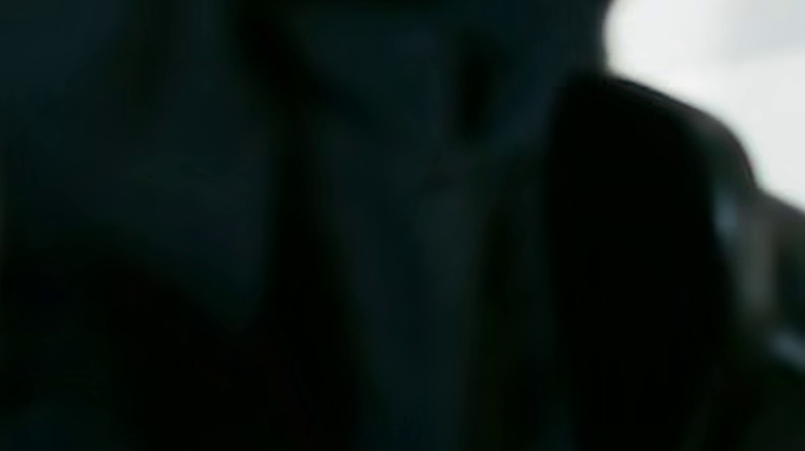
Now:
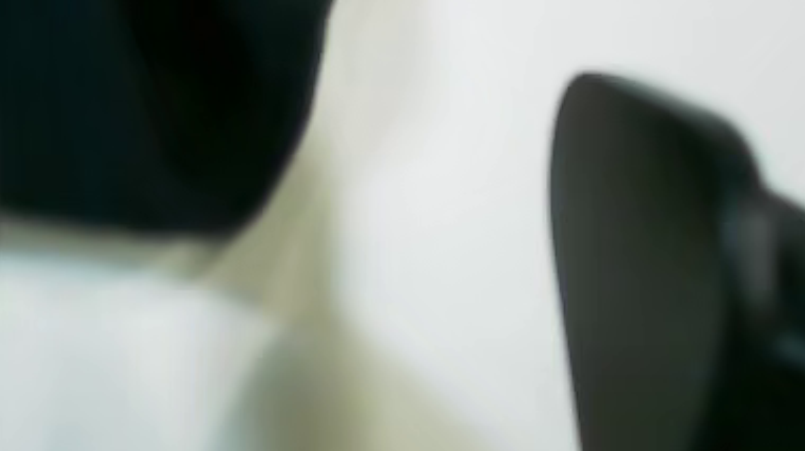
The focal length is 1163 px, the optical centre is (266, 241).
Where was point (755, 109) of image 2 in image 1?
out of view
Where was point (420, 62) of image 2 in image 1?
out of view
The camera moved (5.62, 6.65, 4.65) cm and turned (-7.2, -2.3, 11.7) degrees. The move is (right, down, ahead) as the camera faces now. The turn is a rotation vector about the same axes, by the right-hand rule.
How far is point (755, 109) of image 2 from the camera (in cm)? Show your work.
Same point in image 1: out of view, so can't triangulate
Estimated depth ≈ 17.7 cm
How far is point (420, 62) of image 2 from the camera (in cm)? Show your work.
Same point in image 1: out of view, so can't triangulate
Estimated depth ≈ 17.0 cm
